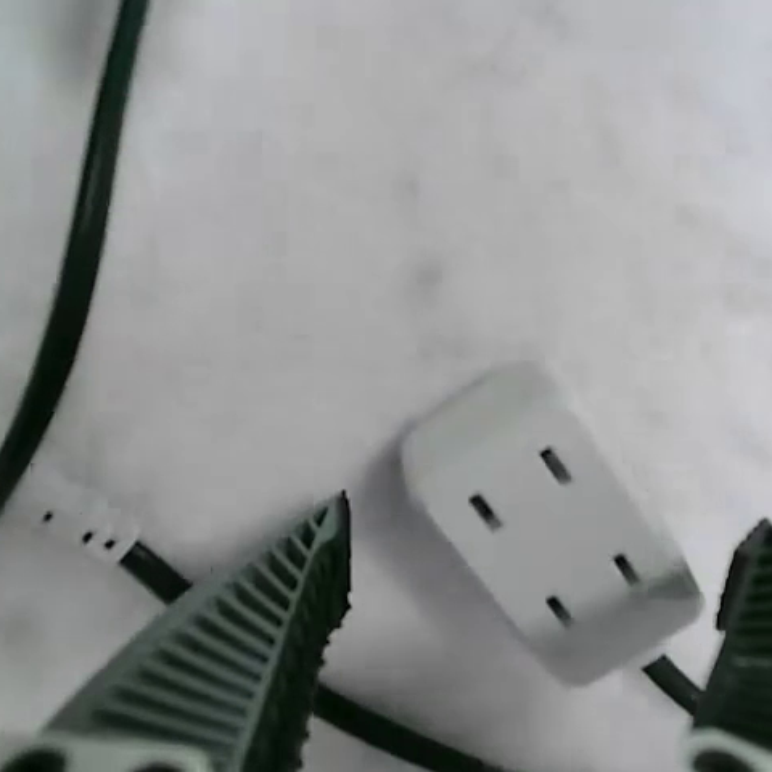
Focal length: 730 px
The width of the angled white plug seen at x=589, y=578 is 0.03 m.
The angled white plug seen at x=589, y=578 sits 0.12 m from the camera.
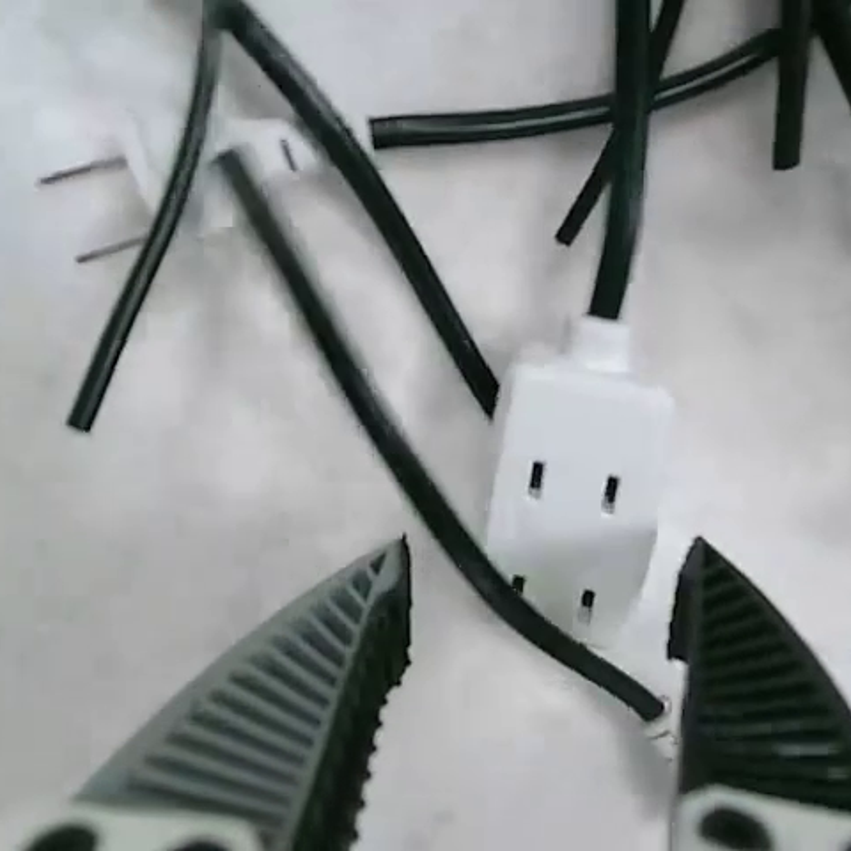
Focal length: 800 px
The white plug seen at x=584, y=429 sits 0.12 m from the camera.
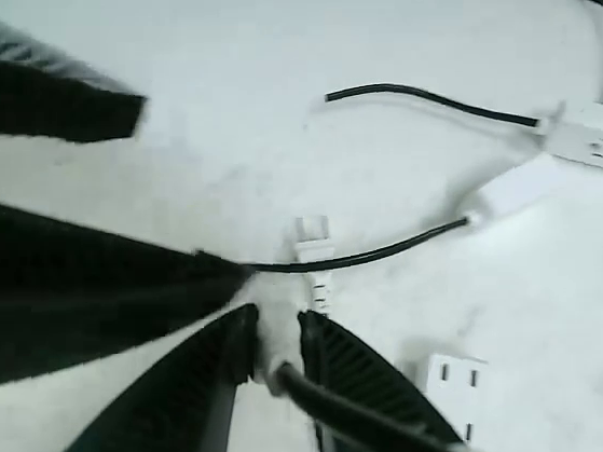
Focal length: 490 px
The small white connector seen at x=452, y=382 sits 0.23 m from the camera.
